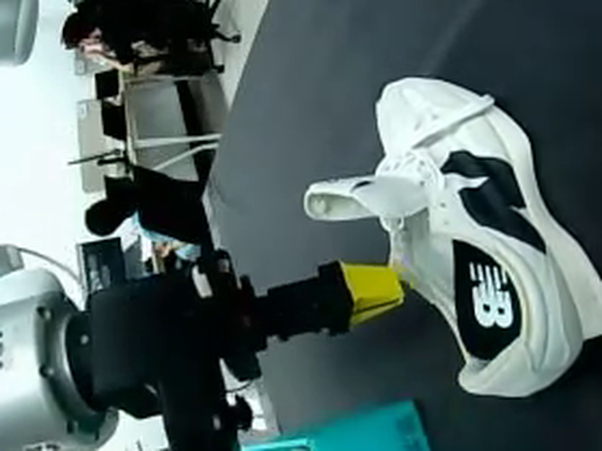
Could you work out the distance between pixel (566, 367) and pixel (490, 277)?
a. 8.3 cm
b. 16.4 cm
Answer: a.
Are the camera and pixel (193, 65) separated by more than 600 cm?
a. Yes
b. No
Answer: b.
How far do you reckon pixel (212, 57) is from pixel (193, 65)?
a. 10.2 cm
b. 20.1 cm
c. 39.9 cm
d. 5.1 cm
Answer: b.
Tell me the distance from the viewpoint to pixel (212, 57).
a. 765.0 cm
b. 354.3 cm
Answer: b.
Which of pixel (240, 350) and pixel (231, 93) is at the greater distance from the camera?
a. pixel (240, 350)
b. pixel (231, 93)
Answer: b.
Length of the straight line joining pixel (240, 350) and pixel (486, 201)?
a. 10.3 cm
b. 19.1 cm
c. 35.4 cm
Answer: b.
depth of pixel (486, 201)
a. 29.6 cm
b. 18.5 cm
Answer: a.
